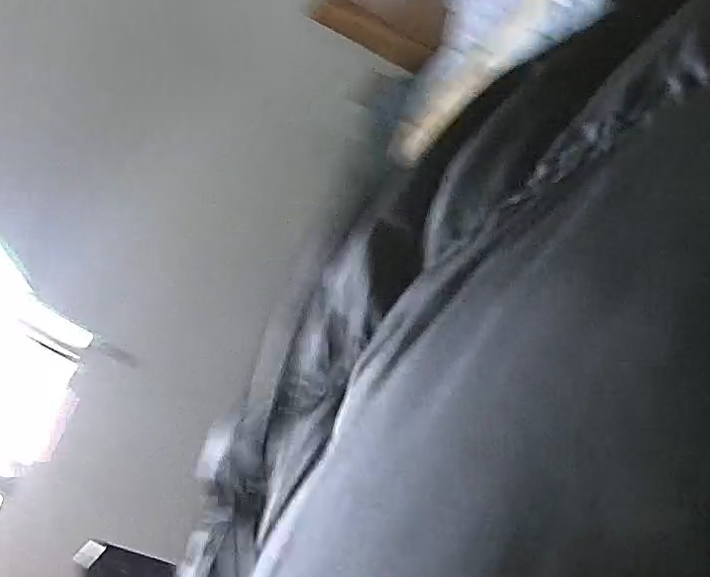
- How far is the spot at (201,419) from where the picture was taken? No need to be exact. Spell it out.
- one hundred sixty centimetres
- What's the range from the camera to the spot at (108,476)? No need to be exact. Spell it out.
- one hundred forty-three centimetres
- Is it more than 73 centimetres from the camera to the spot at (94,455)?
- yes
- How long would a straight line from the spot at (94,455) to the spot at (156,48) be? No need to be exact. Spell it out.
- one hundred forty-four centimetres
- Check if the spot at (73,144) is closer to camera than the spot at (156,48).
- yes
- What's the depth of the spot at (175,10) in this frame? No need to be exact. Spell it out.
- two hundred three centimetres
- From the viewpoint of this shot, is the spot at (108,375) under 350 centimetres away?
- yes
